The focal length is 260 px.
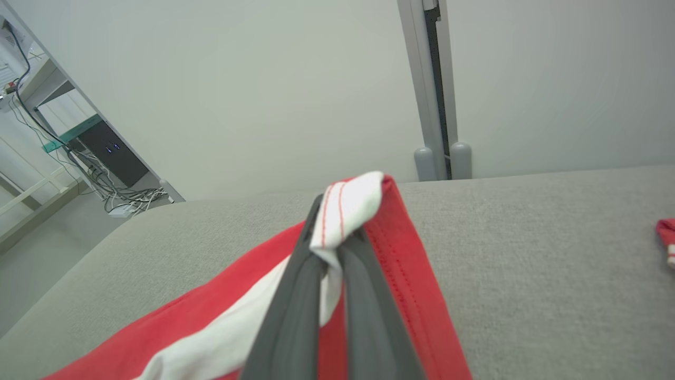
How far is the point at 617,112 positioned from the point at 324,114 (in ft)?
1.655

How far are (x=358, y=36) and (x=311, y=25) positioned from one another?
3.45 inches

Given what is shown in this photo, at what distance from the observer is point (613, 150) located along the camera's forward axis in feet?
1.379

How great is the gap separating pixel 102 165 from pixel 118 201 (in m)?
0.254

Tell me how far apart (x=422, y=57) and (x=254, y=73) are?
0.341m

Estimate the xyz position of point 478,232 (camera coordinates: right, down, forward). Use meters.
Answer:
(0.119, 0.038, 0.212)

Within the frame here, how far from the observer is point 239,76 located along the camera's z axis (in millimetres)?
568

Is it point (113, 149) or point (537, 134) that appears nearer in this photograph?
point (537, 134)

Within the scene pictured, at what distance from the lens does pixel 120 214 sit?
151.0 centimetres

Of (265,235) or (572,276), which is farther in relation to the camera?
(265,235)

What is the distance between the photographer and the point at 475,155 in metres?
0.516

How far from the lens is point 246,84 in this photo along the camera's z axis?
0.575 meters

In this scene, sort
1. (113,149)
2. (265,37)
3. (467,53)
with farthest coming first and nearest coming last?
1. (113,149)
2. (265,37)
3. (467,53)

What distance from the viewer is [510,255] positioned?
0.187 m

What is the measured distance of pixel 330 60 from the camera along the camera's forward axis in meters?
0.480

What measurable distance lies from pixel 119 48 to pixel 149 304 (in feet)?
2.214

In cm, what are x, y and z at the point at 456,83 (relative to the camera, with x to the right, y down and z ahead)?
(20.8, -17.8, 43.8)

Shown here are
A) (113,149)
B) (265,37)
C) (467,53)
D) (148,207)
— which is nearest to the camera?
(467,53)

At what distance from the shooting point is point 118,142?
1759 millimetres

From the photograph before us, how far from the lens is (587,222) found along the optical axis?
18.7 centimetres

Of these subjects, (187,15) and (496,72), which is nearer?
(496,72)

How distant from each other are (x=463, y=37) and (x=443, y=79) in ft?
0.224

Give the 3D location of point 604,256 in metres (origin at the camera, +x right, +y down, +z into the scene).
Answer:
(0.180, 0.046, 0.163)
